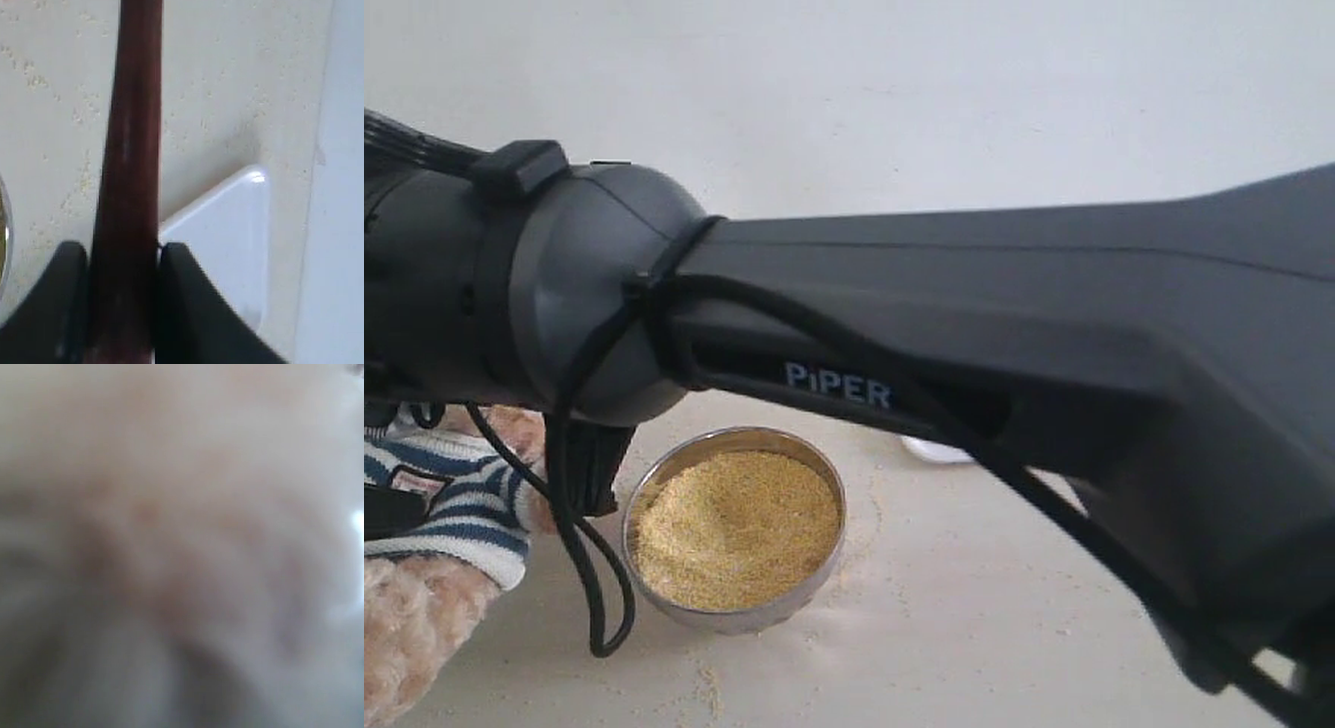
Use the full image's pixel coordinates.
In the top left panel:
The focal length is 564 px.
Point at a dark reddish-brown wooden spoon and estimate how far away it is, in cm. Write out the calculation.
Location: (134, 88)
Endpoints: (105, 142), (159, 146)
Size in pixels = √((159 - 105)² + (146 - 142)²) = 54 px
Actual size ≈ 1.1 cm
Depth = focal length · actual size / size in pixels = 564 · 1.1 / 54 = 11.5 cm
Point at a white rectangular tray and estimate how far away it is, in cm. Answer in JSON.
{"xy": [221, 226], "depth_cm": 45.5}
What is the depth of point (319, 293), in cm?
59.5
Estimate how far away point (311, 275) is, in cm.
59.6
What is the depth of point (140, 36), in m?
0.112
